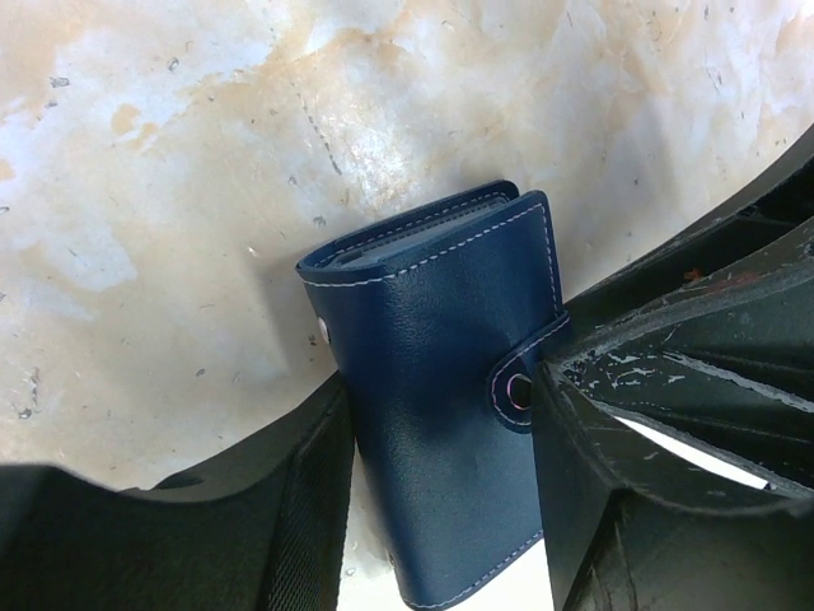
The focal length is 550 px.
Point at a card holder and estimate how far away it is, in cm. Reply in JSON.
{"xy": [434, 287], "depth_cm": 13.0}
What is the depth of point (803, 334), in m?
0.123
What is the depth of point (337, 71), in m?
0.138
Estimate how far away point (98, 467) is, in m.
0.128
